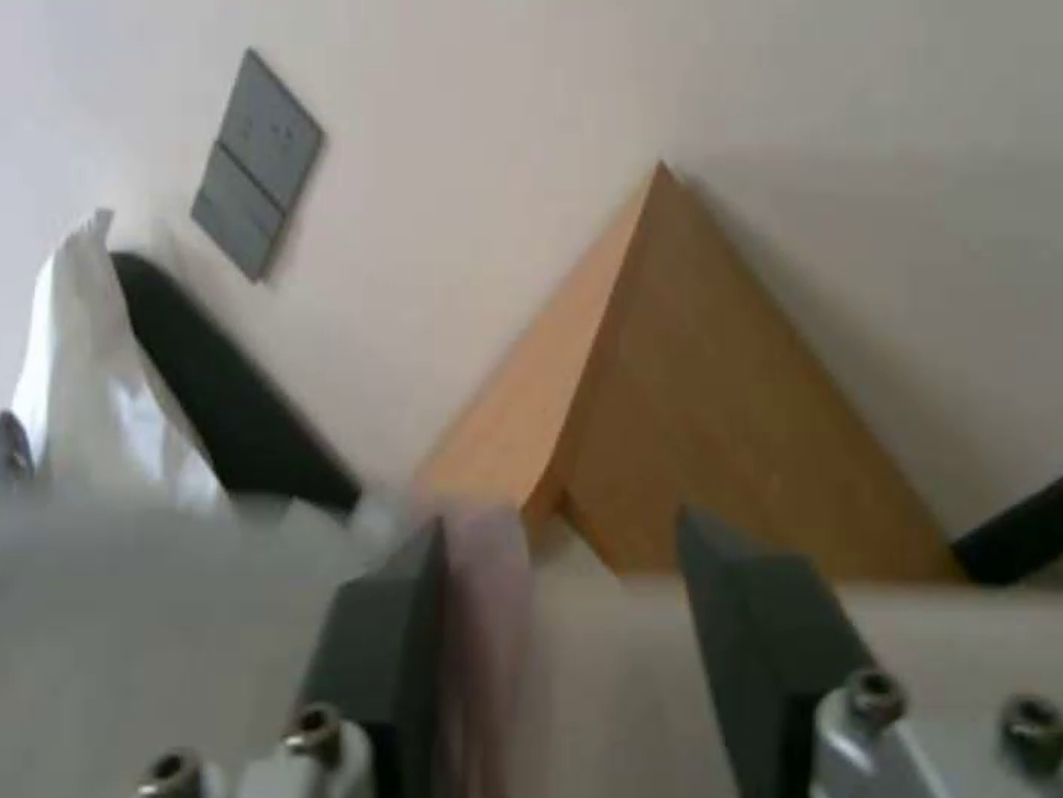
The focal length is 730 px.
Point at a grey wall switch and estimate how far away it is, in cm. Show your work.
Position in the image: (267, 146)
Edges: (212, 151), (304, 182)
Apparent span = √((304 − 212)² + (182 − 151)²) = 97 px
Actual span ≈ 9.8 cm
Depth = focal length × actual span ÷ apparent span = 730 × 9.8 ÷ 97 = 73.8 cm
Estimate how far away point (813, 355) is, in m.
0.641
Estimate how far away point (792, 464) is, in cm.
53.7
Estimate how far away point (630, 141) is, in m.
0.601
